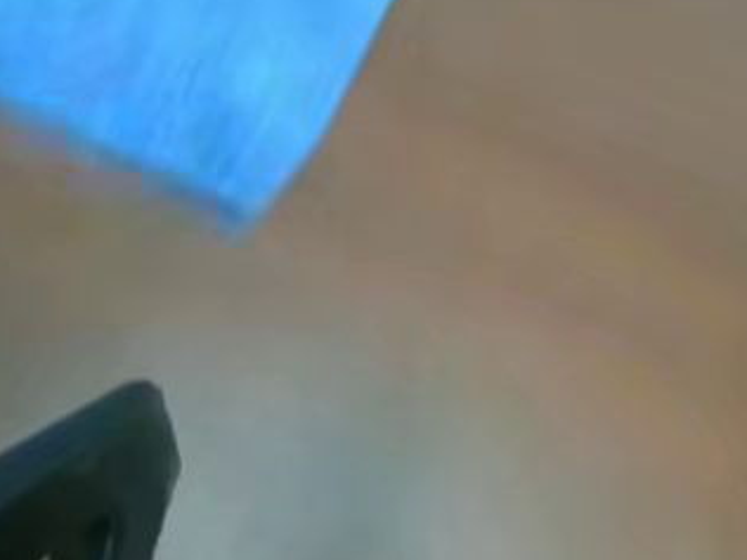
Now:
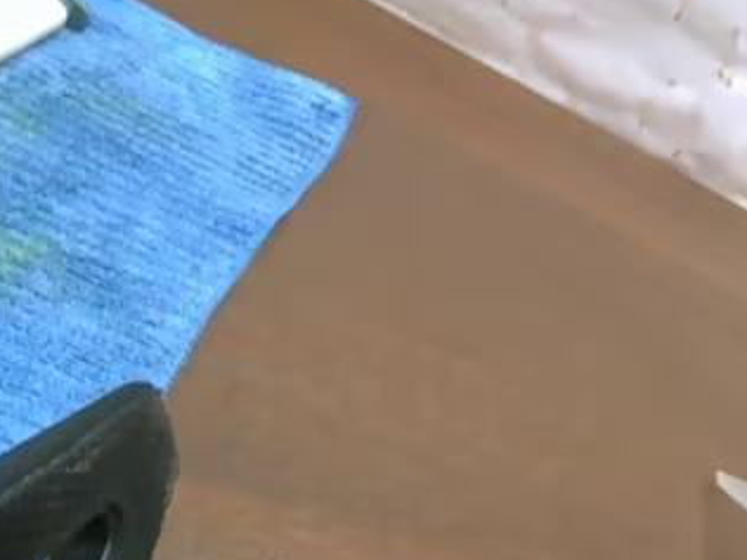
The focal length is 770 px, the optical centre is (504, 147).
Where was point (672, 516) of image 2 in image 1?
out of view
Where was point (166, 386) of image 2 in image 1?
[371, 34]
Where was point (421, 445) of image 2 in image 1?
[609, 112]
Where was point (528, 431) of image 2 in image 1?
[712, 111]
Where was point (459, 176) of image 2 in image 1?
out of view
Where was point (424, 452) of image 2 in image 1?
[611, 118]
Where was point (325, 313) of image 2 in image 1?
out of view
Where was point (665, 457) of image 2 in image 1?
out of view
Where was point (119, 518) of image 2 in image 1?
on the gripper
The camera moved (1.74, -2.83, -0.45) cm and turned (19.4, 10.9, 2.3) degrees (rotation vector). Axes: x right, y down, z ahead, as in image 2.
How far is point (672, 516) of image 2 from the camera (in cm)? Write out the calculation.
In image 1: out of view, so can't triangulate
Depth ≈ 34.0 cm
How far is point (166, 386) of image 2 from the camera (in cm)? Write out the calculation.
In image 1: (371, 34)
Lens distortion: small
Corrected for the turn = (371, 34) rotated by (-19.4, -10.9, -2.3) degrees = (210, 308)
Parallax in y = 308 - 386 = -78 px
Pixels from centre = 308 - 147 = 161 px
Depth = (focal length · move down - pixels from centre · move ahead) / parallax = (770 · (-2.83) - 161 · (-0.45)) / (-78) = (-2179.1 - (-72.45)) / (-78) = -2106.65 / (-78) = 27.0 cm
